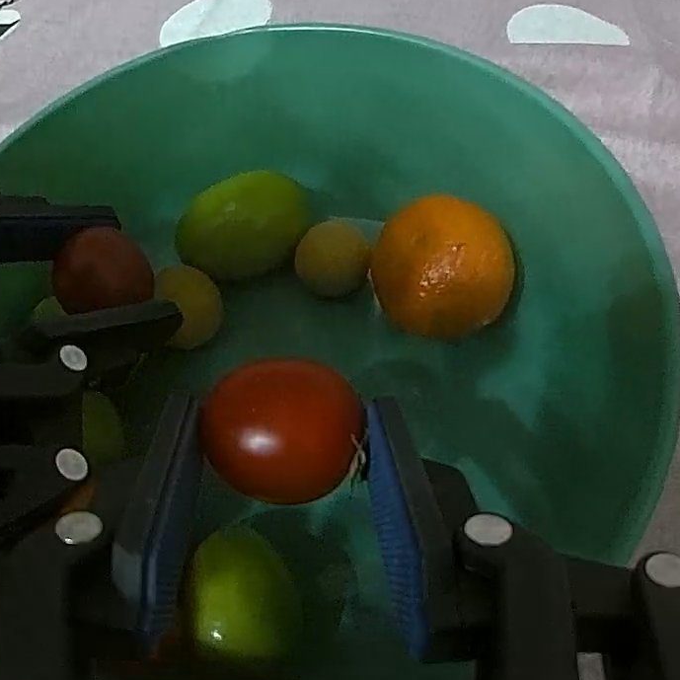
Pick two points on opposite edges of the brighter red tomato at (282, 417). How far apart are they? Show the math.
Actual size ~ 2.8 cm
Opposite edges: (282, 358), (282, 503)
Size in the image = 503 - 358 = 145 px
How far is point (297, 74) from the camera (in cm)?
19.9
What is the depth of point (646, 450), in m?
0.10
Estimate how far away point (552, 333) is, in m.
0.17
